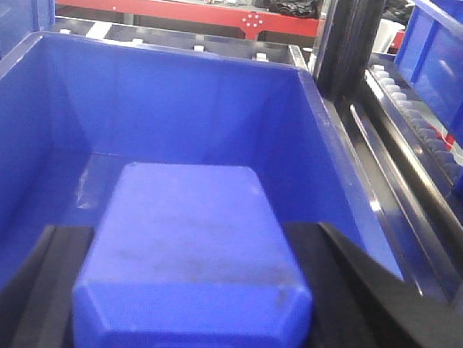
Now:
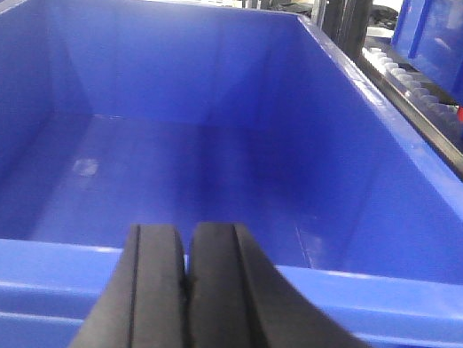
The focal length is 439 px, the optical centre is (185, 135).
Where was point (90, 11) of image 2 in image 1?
[91, 57]
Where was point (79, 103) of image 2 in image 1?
[78, 140]
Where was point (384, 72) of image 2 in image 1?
[382, 98]
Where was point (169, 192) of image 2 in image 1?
hidden
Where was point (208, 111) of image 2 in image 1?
[206, 152]
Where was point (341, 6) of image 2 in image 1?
[345, 28]
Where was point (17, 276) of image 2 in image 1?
out of view
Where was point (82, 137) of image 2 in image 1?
[80, 180]
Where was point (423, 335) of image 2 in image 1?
out of view
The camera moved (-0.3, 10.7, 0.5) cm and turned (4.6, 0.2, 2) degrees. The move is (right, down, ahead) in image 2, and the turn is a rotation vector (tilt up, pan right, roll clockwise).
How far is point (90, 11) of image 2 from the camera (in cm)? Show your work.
Match in image 1: (91, 57)
Lens distortion: small
With the camera's turn undone = (91, 57) rotated by (-4.6, -0.2, -2) degrees = (88, 96)
Shift in y = 96 − 11 = 85 px
Pixels from centre = 96 − 135 = -39 px
Depth = (focal length × move down − pixels from centre × move ahead) ÷ shift = (439 × 10.7 − (-39) × 0.5) ÷ 85 = (4697.3 − (-19.5)) ÷ 85 = 4716.8 ÷ 85 = 55.5 cm
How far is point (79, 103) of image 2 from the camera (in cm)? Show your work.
Match in image 1: (78, 140)
Lens distortion: small
With the camera's turn undone = (78, 140) rotated by (-4.6, -0.2, -2) degrees = (77, 179)
Shift in y = 179 − 103 = 76 px
Pixels from centre = 179 − 135 = 44 px
Depth = (focal length × move down − pixels from centre × move ahead) ÷ shift = (439 × 10.7 − 44 × 0.5) ÷ 76 = (4697.3 − 22) ÷ 76 = 4675.3 ÷ 76 = 61.5 cm
